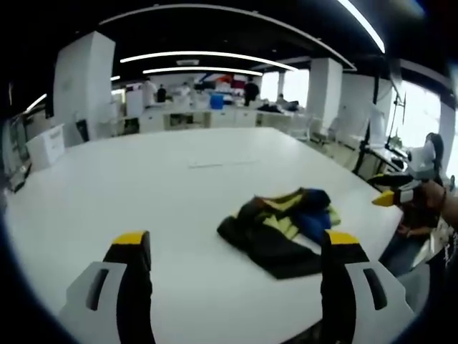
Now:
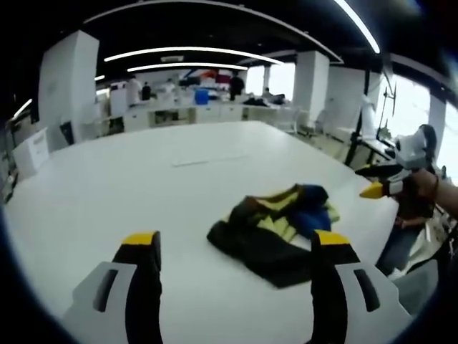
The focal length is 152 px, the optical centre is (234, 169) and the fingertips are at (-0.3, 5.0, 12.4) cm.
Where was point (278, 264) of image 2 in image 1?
[277, 258]
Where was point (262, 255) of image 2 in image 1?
[266, 249]
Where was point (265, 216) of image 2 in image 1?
[270, 214]
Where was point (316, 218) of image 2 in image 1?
[318, 220]
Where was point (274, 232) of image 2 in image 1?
[278, 230]
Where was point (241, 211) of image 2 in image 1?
[249, 209]
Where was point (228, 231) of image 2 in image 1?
[238, 226]
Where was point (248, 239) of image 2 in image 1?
[254, 235]
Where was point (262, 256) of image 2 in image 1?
[266, 249]
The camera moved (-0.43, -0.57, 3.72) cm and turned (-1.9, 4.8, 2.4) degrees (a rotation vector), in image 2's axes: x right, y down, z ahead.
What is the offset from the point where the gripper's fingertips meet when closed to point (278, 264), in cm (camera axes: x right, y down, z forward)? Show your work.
Same point in image 1: (277, 258)
Lens distortion: too large to triangulate
Estimated depth: about 20.0 cm
Right of the camera: about 7.0 cm
Down from the camera: about 15.0 cm
From the fingertips = (right, down, depth) - fingertips = (7.0, 15.0, 20.0) - (-0.3, 5.0, 12.4) = (7.3, 10.0, 7.6) cm
If I closed now, would that point be between the fingertips? no
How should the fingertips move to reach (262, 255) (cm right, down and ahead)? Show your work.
Same point in image 1: (266, 249)
Lens distortion: too large to triangulate
Estimated depth: about 21.6 cm
Right of the camera: about 4.6 cm
Down from the camera: about 14.0 cm
From the fingertips = (right, down, depth) - fingertips = (4.6, 14.0, 21.6) - (-0.3, 5.0, 12.4) = (4.9, 9.0, 9.2) cm
If I closed now, would that point be between the fingertips? no
